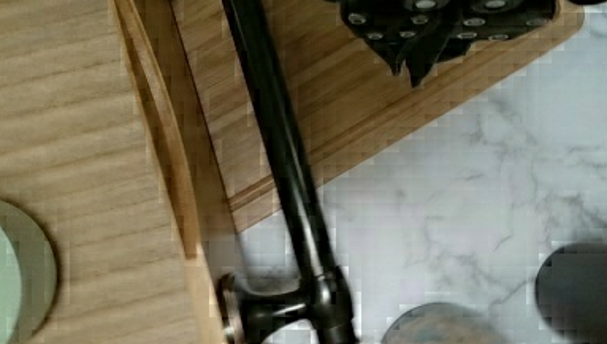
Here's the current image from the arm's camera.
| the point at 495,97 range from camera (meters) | 0.355 |
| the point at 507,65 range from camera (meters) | 0.343 |
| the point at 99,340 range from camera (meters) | 0.326 |
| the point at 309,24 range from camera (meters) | 0.344 |
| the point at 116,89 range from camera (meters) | 0.329 |
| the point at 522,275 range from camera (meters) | 0.354 |
